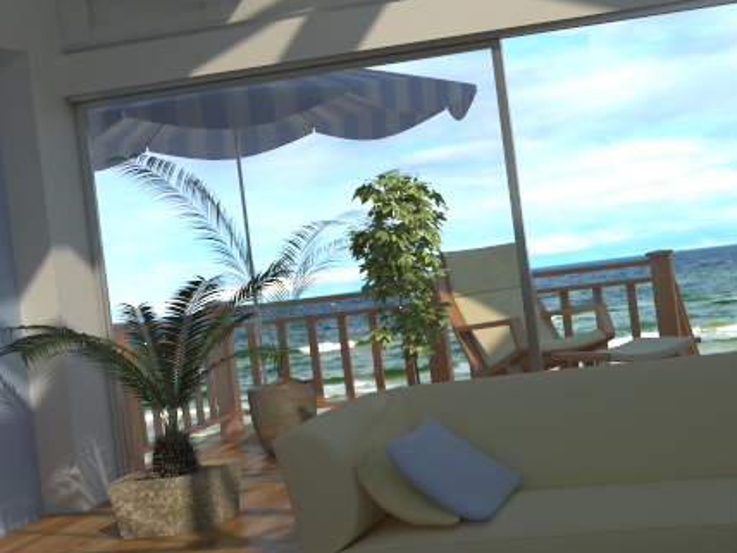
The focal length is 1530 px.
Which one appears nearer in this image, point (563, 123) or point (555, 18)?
point (555, 18)

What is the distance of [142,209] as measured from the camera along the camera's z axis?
7657 millimetres

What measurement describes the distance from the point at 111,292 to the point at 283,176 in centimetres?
108

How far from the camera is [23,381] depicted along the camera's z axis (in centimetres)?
737

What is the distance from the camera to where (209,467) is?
6.71 m

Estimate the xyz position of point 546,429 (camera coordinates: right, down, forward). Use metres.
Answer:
(0.53, 0.46, 4.57)

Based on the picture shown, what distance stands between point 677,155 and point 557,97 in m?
1.18

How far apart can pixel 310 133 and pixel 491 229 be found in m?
1.00

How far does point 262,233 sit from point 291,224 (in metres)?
0.16

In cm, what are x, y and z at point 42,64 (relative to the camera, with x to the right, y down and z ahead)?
(-158, -103, 743)

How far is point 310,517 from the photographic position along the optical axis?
4128 mm

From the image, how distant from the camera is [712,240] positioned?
43.5 ft

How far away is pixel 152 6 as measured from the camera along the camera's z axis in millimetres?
7546

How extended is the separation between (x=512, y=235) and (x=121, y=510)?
216 centimetres

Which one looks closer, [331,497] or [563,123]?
[331,497]

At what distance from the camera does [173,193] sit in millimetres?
7604

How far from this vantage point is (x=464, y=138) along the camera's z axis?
23.5ft

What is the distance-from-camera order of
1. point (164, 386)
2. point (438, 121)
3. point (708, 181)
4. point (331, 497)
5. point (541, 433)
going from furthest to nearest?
point (708, 181)
point (438, 121)
point (164, 386)
point (541, 433)
point (331, 497)

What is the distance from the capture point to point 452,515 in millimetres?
4055

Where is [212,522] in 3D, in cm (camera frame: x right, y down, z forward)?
(-65, 103, 652)

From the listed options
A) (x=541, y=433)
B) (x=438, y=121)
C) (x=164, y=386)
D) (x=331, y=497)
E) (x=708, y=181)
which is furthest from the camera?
(x=708, y=181)

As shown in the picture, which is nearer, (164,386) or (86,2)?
(164,386)

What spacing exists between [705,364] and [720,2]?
268cm
